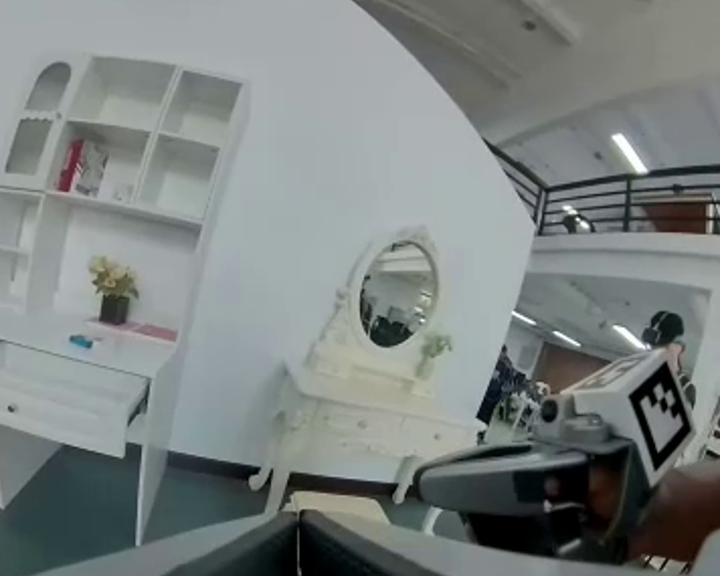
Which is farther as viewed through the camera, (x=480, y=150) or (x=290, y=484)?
(x=480, y=150)

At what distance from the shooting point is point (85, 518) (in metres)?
0.69

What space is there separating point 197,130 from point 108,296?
2.962ft

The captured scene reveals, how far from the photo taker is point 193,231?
134.9cm

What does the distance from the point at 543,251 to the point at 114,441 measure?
15.690 feet

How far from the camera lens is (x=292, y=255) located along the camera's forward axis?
1.53 m

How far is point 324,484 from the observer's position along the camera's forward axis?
5.409 feet

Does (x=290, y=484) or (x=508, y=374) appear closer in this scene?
(x=290, y=484)

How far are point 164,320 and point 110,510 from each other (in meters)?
0.95

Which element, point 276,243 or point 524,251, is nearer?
point 276,243

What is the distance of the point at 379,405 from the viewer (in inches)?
49.10

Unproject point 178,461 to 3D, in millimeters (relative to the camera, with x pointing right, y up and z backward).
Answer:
(-985, -925, -1287)

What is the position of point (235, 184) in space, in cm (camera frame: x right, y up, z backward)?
(-57.3, 51.9, -141.3)

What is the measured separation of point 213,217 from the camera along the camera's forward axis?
128.1cm

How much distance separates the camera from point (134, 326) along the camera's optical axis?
1152mm

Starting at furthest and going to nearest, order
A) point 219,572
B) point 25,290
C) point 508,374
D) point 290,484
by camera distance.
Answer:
point 508,374 → point 290,484 → point 25,290 → point 219,572

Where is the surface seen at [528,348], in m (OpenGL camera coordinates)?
(3.865, -1.200, -6.641)

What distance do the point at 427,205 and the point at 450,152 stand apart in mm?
387

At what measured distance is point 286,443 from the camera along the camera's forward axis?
3.559 ft

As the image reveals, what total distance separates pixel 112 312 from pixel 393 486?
6.623ft

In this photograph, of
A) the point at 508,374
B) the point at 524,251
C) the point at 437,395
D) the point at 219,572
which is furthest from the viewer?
the point at 508,374

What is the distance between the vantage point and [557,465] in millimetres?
143

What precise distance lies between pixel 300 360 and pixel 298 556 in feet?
5.03
